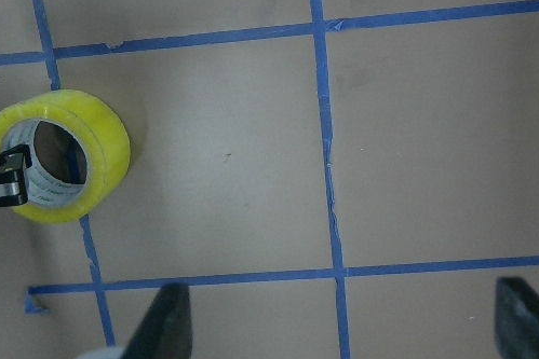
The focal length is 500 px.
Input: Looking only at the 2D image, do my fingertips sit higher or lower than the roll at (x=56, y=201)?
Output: lower
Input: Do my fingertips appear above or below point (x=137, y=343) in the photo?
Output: above
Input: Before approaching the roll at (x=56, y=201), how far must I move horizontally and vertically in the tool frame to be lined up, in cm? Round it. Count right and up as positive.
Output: -23, -5
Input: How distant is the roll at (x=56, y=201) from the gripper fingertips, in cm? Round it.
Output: 37
